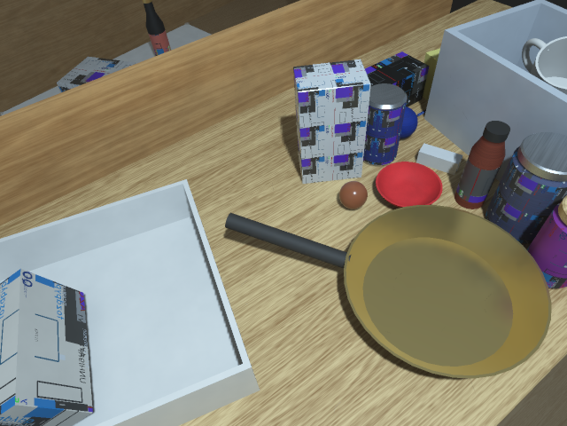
| closer to viewer the jar at (531, 185) vs the box at (331, 119) | The jar |
| closer to viewer the pan at (436, 287) vs the block at (438, 159) | The pan |
| closer to viewer the spot at pixel (44, 371) vs the spot at pixel (419, 214) | The spot at pixel (44, 371) |
| closer to viewer the spot at pixel (387, 51) vs the spot at pixel (130, 193) | The spot at pixel (130, 193) |
